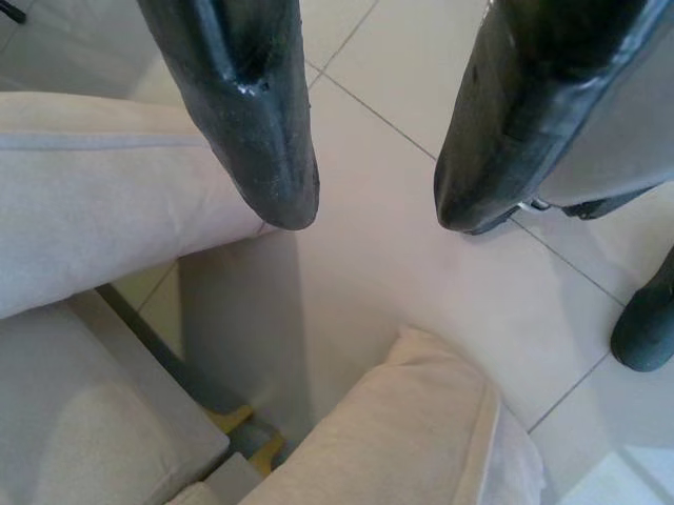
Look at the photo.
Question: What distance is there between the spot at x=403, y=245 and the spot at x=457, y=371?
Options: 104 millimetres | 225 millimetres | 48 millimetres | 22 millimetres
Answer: 225 millimetres

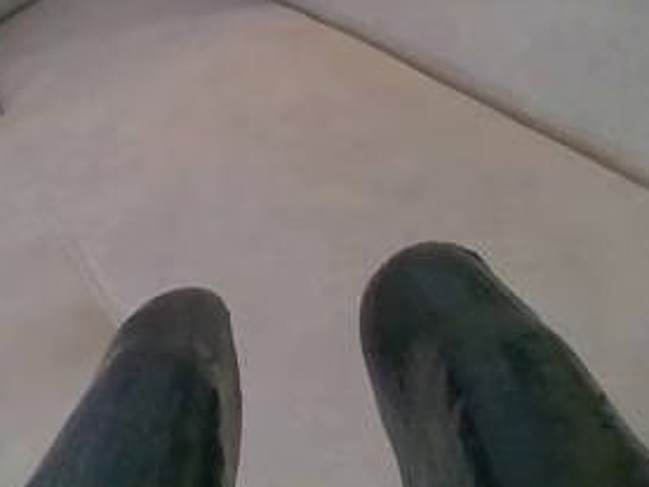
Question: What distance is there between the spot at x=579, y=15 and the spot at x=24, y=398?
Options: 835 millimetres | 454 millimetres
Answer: 454 millimetres

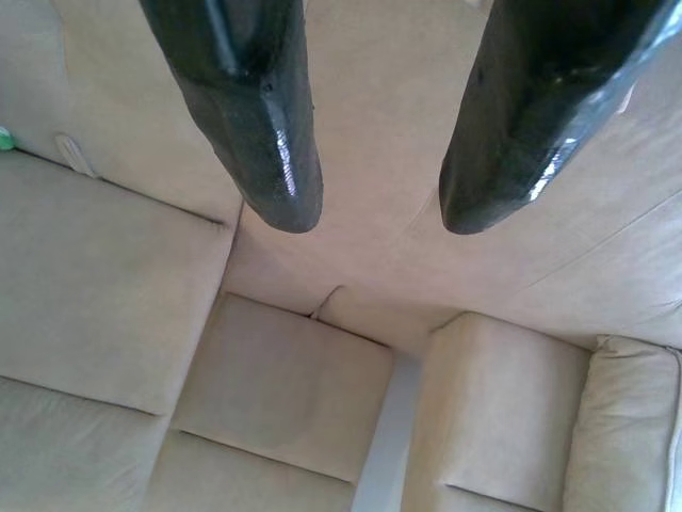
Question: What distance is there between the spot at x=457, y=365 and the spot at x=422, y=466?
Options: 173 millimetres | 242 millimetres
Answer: 242 millimetres

